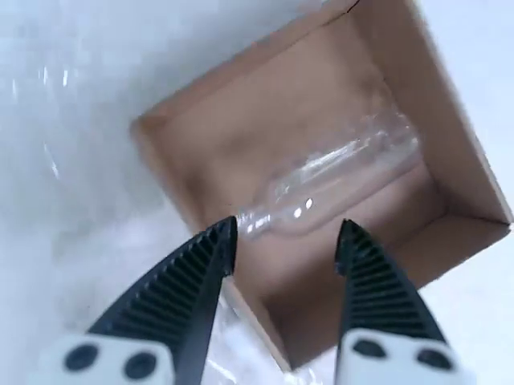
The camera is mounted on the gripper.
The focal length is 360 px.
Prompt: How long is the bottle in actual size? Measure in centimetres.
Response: Around 14.2 centimetres

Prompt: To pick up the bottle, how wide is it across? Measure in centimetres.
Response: Around 4.6 centimetres

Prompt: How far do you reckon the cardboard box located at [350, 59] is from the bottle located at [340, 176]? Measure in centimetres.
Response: Around 8.2 centimetres

